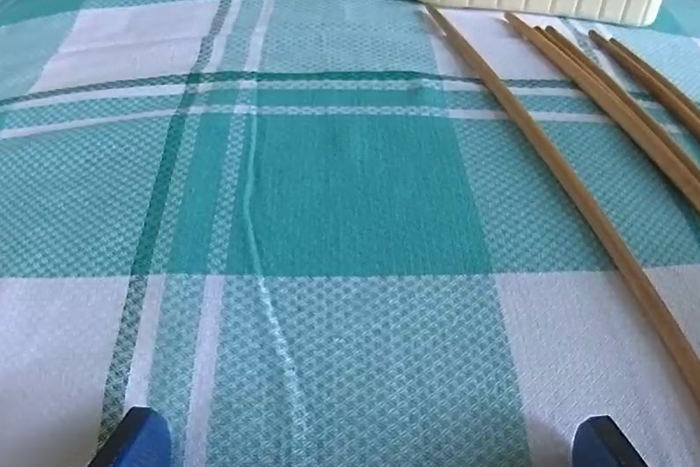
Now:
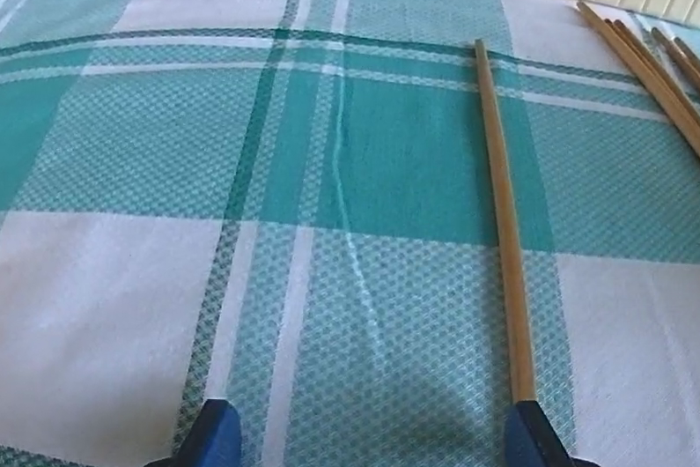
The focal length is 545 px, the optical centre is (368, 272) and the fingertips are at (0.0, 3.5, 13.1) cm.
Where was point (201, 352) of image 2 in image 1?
[110, 419]
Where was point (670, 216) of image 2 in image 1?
[621, 219]
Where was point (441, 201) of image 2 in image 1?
[363, 232]
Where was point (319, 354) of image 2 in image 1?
[232, 412]
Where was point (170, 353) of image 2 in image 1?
[80, 420]
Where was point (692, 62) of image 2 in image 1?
[633, 59]
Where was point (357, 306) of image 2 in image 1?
[272, 356]
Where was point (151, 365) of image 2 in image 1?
[62, 432]
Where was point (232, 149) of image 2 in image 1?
[141, 201]
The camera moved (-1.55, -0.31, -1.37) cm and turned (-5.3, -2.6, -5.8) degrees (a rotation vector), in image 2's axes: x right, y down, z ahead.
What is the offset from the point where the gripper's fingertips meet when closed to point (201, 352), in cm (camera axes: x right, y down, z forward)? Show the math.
In image 1: (110, 419)
Lens distortion: too large to triangulate
Depth by eye ~ 13.3 cm
Right of the camera ~ -4.3 cm
Down from the camera ~ 2.0 cm
From the fingertips = (right, down, depth) - fingertips = (-4.3, 2.0, 13.3) - (0.0, 3.5, 13.1) = (-4.3, -1.5, 0.2) cm
Between the fingers? maybe
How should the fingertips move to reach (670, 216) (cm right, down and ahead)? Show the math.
In image 1: (621, 219)
Lens distortion: too large to triangulate
Depth by eye ~ 17.1 cm
Right of the camera ~ 10.7 cm
Down from the camera ~ -2.0 cm
From the fingertips = (right, down, depth) - fingertips = (10.7, -2.0, 17.1) - (0.0, 3.5, 13.1) = (10.7, -5.5, 4.0) cm
Between the fingers? no
